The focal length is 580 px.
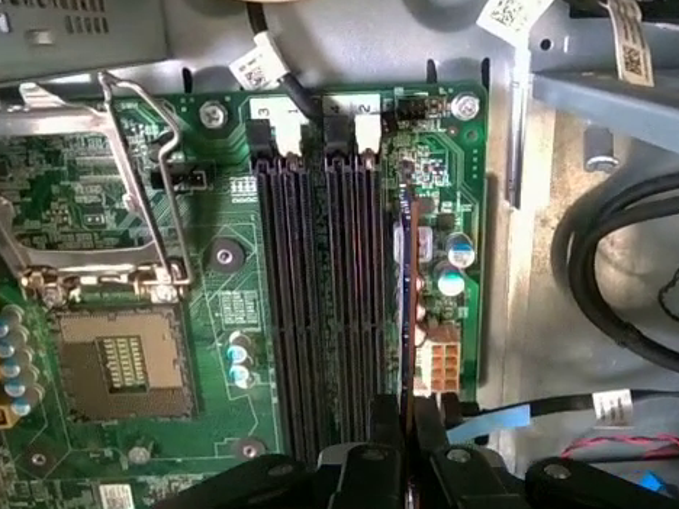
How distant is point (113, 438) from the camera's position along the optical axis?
0.678 ft

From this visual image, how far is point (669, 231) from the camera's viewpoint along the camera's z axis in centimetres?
18.9

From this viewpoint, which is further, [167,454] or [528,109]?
[167,454]

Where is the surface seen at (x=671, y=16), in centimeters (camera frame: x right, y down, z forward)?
(8.3, -5.9, 13.6)

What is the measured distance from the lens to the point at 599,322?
193mm

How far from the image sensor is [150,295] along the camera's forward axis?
0.605 ft

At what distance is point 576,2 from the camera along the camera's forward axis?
0.484 feet

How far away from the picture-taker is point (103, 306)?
0.610 ft

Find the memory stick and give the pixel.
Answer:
[406,318]

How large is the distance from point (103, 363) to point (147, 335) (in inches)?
0.76

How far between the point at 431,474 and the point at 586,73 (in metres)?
0.11

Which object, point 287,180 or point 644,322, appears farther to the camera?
point 644,322

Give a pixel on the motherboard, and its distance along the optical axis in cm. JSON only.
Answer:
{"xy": [90, 361], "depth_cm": 19.2}

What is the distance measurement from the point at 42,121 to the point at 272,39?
62mm

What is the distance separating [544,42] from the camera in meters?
0.16

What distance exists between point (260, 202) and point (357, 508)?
0.316 ft

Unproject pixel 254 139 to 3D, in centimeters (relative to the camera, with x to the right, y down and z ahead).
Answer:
(-2.2, -2.9, 14.7)

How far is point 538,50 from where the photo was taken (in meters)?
0.16

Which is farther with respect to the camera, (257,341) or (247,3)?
(257,341)
